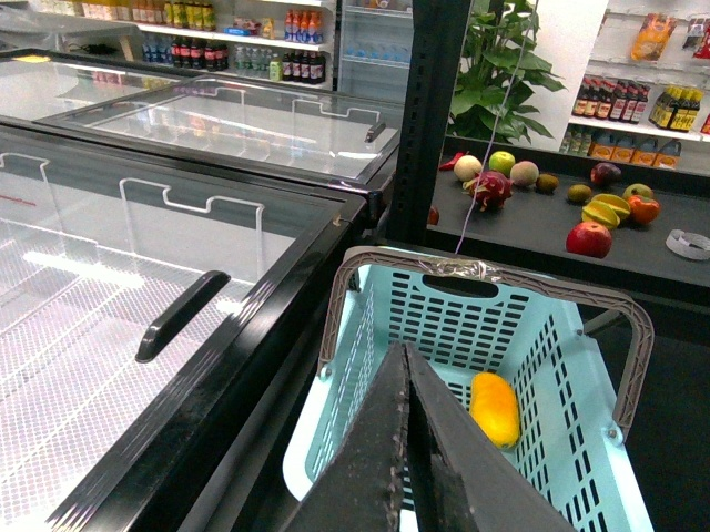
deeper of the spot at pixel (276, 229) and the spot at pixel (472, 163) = spot at pixel (472, 163)
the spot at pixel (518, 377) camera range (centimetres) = 64.5
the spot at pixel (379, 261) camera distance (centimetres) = 41.7
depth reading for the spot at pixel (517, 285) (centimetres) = 39.3
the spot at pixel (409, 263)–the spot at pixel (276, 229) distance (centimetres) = 52.9
